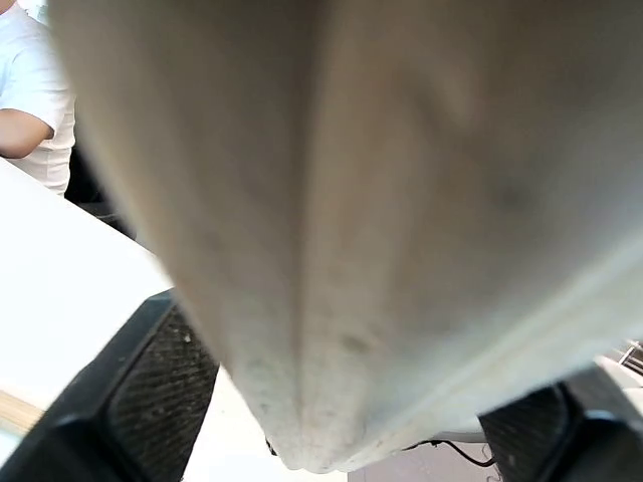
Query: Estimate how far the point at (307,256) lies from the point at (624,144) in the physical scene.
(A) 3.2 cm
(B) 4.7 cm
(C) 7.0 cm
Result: (C)
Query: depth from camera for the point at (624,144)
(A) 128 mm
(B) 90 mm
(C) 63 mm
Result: (C)
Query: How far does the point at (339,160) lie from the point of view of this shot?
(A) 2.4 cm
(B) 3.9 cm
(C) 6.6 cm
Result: (C)
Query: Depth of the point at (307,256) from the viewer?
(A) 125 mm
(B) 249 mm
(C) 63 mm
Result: (C)
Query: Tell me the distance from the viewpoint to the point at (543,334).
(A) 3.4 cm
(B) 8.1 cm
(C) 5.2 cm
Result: (C)
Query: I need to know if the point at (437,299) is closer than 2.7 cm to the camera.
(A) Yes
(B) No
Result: (B)
